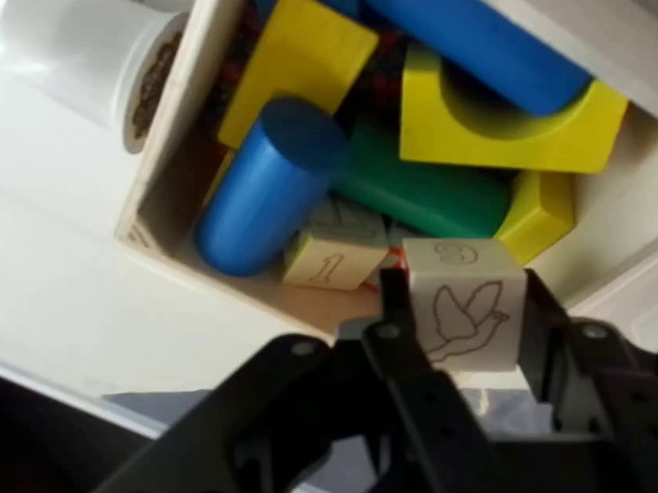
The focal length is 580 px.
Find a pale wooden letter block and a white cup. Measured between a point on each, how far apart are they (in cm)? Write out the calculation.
Pale wooden letter block: pixel (467, 321), depth ≈ 15.0 cm
White cup: pixel (62, 45), depth ≈ 16.9 cm
Offset in the image plane ≈ 13.9 cm
Depth offset = 16.9 - 15.0 = 1.9 cm
Straight-line distance = sqrt(offset in the image plane^2 + depth offset^2) = sqrt(13.9^2 + 1.9^2) = 14.0 cm
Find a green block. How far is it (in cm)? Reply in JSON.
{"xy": [420, 187], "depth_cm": 19.4}
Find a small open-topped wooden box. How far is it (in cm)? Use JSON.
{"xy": [641, 179], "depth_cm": 16.5}
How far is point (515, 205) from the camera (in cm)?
19.6
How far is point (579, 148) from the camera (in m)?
0.165
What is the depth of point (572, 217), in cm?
18.7
